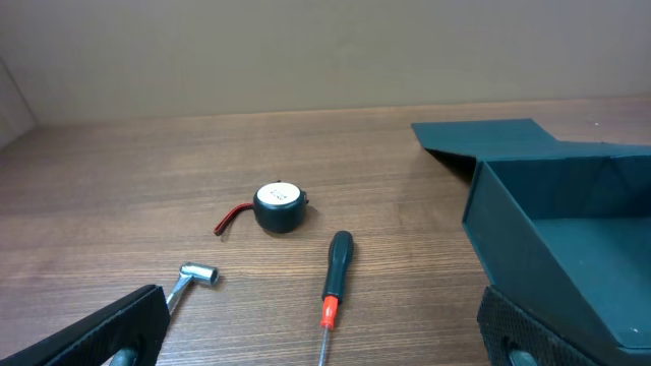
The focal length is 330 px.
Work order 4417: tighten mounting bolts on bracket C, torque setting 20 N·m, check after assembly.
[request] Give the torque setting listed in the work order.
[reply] The torque setting is 20 N·m.
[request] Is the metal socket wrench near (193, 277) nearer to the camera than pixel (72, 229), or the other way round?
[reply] Closer: the metal socket wrench near (193, 277)
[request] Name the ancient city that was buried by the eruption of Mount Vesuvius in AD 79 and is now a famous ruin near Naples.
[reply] That city was Pompeii.
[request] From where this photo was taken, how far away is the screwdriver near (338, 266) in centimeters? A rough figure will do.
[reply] Around 29 cm.
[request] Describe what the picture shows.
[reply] An open gripper faces a wooden table with a screwdriver, a silver wrench-like tool, a round black object with a red strap and an open dark teal box.
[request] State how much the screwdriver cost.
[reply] Can't tell from the photo
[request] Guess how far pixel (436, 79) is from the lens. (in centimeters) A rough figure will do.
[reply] Depth: 59 cm.
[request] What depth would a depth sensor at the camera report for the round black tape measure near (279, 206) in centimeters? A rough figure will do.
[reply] About 33 cm.
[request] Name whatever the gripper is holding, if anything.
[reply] Nothing, it's empty
